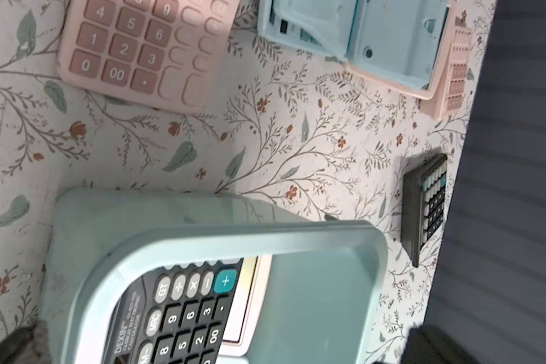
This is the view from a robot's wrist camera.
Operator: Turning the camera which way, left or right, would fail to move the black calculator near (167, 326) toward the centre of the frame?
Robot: Right.
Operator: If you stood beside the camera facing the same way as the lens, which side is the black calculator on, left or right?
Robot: Left.
